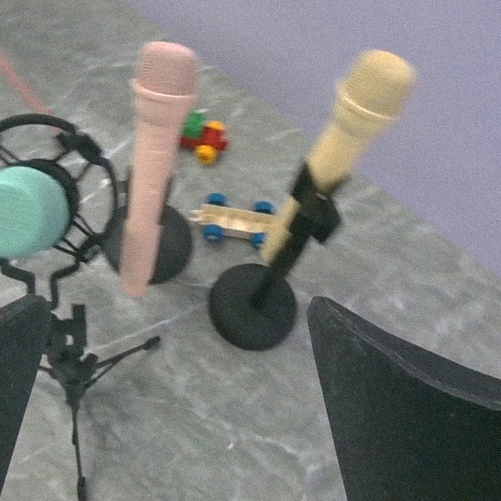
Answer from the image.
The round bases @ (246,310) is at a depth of 54.1cm.
